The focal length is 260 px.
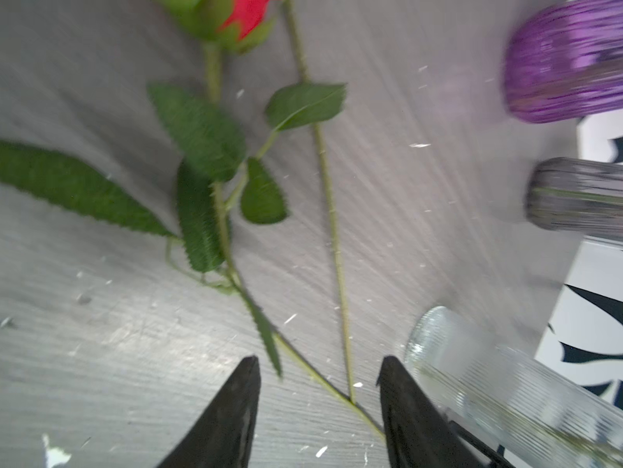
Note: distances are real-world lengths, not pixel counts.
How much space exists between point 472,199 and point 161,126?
12.29 inches

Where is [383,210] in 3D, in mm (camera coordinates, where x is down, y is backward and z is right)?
(-19, -219, 62)

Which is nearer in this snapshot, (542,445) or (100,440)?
(100,440)

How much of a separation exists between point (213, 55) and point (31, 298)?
128 millimetres

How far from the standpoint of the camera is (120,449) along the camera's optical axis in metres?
0.147

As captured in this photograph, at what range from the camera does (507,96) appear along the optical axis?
0.930ft

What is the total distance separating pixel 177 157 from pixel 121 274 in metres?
0.059

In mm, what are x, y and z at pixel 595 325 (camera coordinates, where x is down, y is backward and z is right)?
(205, -614, 680)

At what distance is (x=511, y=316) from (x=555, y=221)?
0.176 meters

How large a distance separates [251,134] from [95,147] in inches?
2.75

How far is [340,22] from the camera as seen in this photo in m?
0.159

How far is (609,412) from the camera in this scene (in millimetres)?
195

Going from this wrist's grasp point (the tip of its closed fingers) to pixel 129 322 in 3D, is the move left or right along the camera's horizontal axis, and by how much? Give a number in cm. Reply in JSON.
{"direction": "left", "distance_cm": 9.3}

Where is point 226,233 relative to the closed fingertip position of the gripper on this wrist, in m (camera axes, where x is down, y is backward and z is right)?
(-0.048, -0.051, -0.049)

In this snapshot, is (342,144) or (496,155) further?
(496,155)

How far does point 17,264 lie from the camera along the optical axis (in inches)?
4.25

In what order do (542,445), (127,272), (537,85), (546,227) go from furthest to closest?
1. (546,227)
2. (537,85)
3. (542,445)
4. (127,272)

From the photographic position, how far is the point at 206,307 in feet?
0.506

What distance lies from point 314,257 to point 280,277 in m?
0.028

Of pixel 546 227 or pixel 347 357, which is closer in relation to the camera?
pixel 347 357

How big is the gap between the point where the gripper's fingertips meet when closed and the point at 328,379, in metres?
0.149

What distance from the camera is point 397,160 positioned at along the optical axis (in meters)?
0.214

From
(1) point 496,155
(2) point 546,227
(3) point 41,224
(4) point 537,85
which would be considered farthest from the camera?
(2) point 546,227

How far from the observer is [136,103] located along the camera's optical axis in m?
0.115

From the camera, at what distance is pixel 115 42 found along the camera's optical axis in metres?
0.106

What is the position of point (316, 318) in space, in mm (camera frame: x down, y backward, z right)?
(60, -204, 5)

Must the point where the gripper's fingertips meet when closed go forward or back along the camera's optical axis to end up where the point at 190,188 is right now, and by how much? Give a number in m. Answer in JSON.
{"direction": "forward", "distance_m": 0.035}
